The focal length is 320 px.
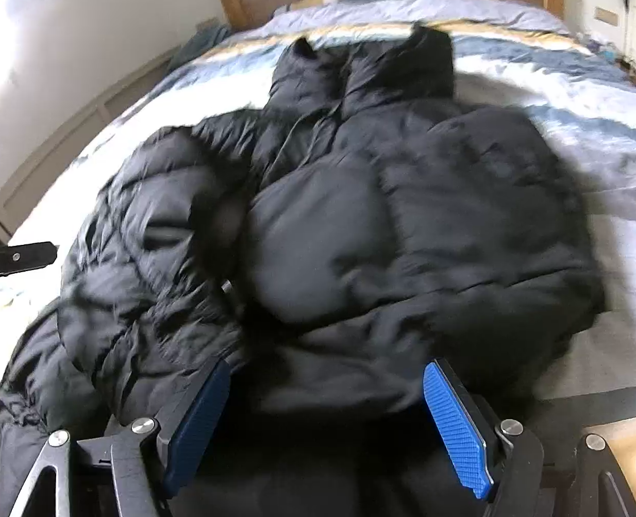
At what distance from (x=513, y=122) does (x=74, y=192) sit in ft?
2.689

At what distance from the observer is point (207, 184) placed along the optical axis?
20.6 centimetres

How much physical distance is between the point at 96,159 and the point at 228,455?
0.866 metres

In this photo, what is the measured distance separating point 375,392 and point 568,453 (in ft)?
0.388

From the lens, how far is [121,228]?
0.689 feet

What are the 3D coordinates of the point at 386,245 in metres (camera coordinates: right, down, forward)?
(0.035, -0.007, 0.158)

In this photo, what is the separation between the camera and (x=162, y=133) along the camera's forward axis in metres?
0.320

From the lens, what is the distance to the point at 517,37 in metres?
0.755

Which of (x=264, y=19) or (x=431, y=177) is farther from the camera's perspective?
(x=264, y=19)

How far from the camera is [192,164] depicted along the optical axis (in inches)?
9.80

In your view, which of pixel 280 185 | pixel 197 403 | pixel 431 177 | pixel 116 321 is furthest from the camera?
pixel 280 185

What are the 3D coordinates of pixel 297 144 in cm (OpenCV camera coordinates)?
(-2.5, -13.4, 35.6)

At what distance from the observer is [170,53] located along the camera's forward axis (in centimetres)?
161.7

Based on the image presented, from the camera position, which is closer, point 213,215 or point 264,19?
point 213,215

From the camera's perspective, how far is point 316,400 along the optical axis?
0.402 feet

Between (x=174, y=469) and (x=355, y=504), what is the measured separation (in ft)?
0.317

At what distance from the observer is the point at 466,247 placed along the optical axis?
146mm

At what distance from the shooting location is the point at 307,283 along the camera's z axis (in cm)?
15.5

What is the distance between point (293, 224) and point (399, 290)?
7.4cm

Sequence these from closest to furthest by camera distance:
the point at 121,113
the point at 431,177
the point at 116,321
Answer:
the point at 116,321
the point at 431,177
the point at 121,113

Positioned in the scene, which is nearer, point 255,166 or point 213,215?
point 213,215

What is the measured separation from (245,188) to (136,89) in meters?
1.775

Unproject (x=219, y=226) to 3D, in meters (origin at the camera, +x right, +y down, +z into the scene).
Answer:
(-0.061, -0.020, 0.188)
